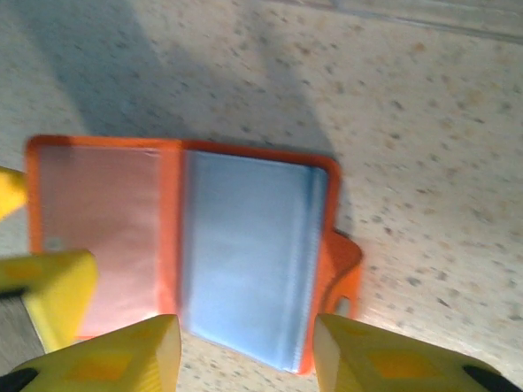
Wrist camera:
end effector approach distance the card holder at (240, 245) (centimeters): 6.7
